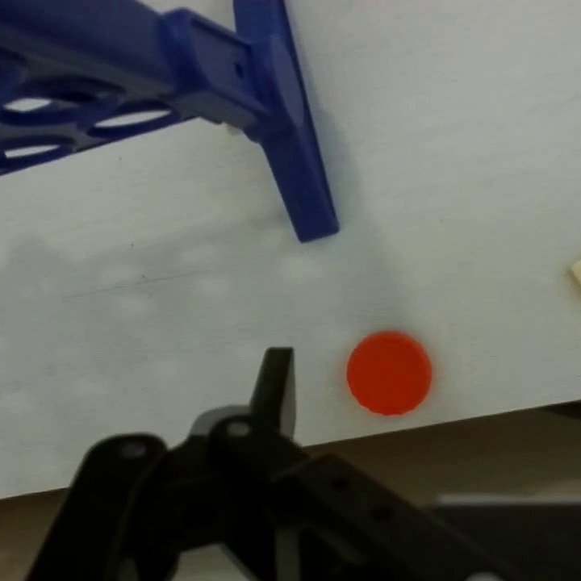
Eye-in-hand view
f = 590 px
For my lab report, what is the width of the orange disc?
I'd estimate 31 mm.

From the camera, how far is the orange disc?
Approximately 221 mm.

